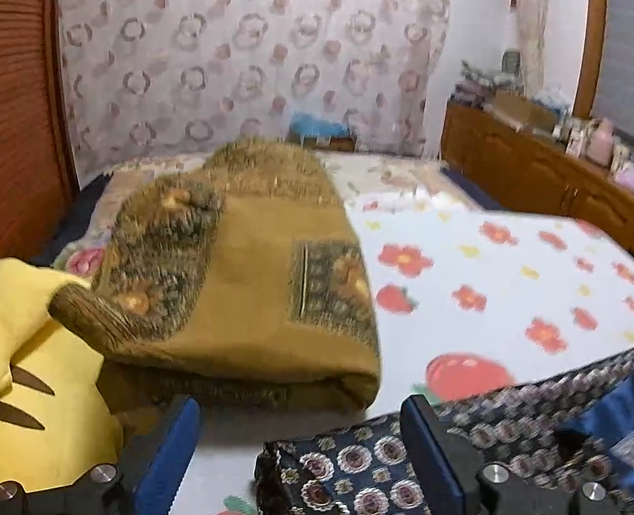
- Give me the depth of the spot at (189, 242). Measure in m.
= 0.234
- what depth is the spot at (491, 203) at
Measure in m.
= 1.191
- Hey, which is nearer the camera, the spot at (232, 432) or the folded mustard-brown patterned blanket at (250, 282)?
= spot at (232, 432)
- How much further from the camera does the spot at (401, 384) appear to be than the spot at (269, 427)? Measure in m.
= 0.030
